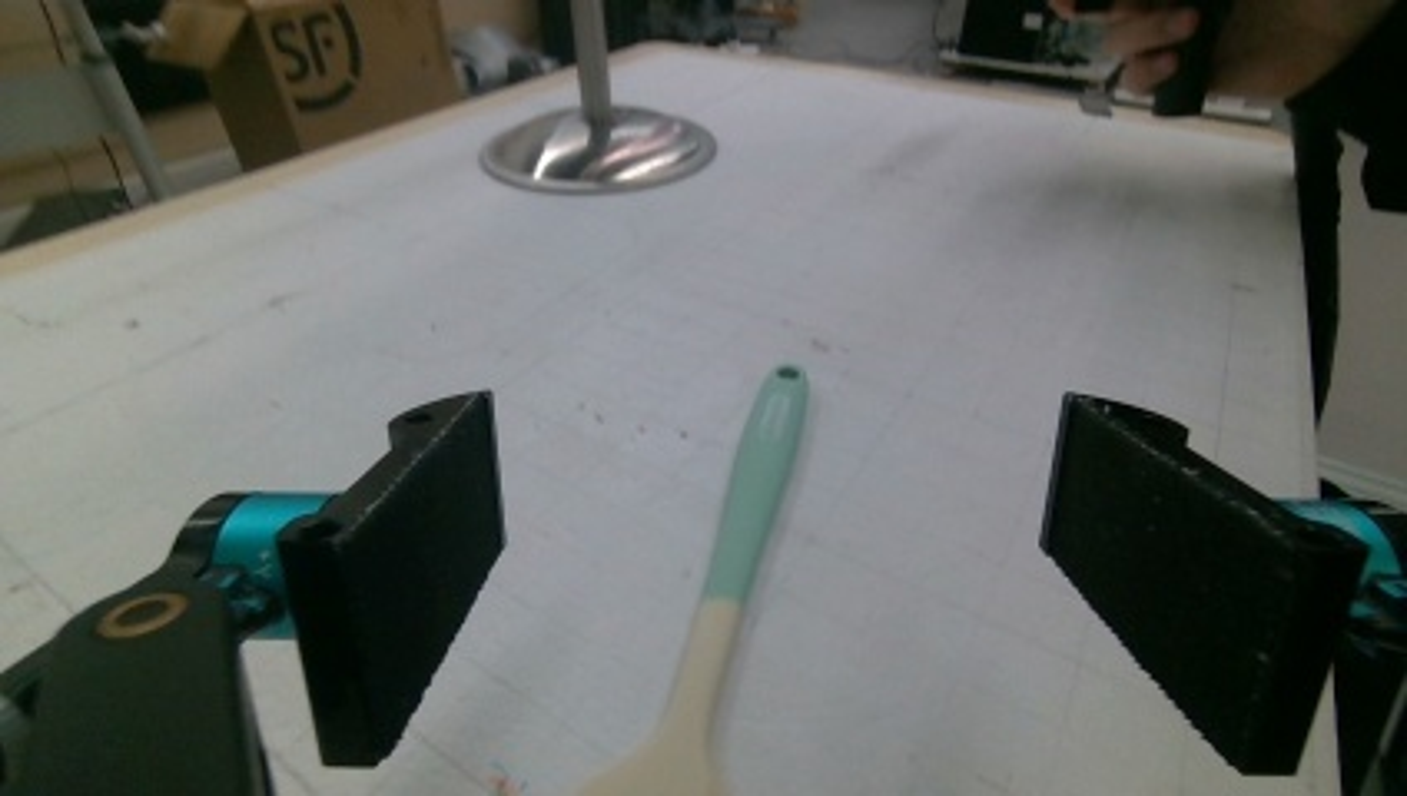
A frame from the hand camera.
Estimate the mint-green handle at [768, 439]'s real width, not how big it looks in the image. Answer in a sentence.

The mint-green handle at [768, 439] is approximately 1.6 centimeters in width.

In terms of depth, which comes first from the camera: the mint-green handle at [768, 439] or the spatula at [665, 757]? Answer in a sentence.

Measured from the camera, the closer of the mint-green handle at [768, 439] and the spatula at [665, 757] is the spatula.

